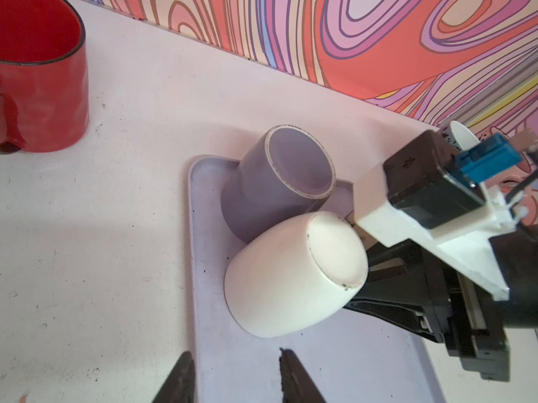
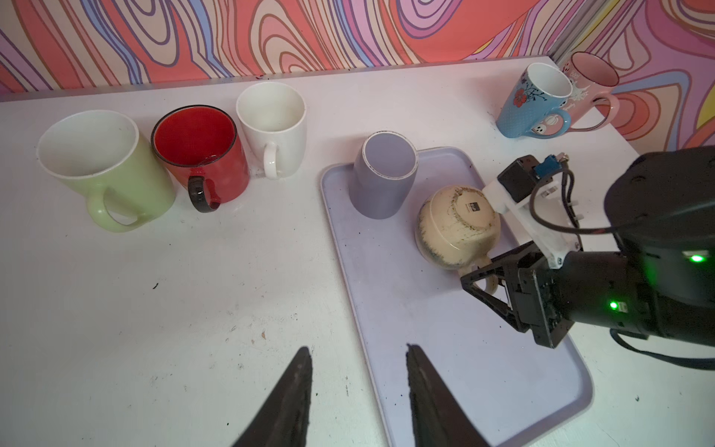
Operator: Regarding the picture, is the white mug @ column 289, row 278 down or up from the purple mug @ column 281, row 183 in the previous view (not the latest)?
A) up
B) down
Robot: B) down
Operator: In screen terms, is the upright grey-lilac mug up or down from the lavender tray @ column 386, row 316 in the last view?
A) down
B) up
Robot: B) up
